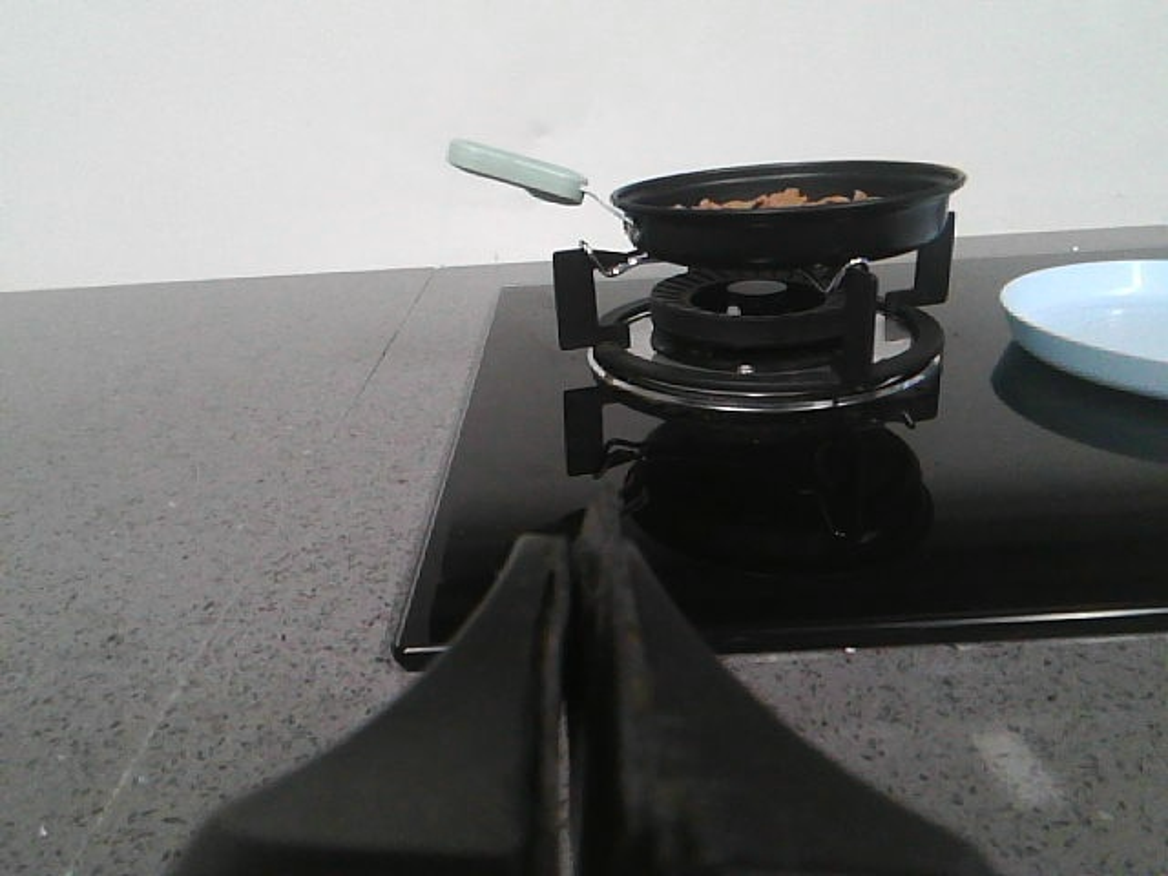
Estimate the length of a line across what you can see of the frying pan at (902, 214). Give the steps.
Real size ≈ 14.3 cm
Edges: (623, 222), (946, 208)
Size in pixels = √((946 − 623)² + (222 − 208)²) = 323 px
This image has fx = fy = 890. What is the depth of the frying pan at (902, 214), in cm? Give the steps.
Distance = focal length × real size / size in pixels = 890 × 14.3 / 323 = 39.4 cm
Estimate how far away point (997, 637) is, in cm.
25.2
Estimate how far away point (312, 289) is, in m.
0.69
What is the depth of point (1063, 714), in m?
0.22
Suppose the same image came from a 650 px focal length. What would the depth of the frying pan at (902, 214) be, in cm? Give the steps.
Distance = focal length × real size / size in pixels = 650 × 14.3 / 323 = 28.8 cm
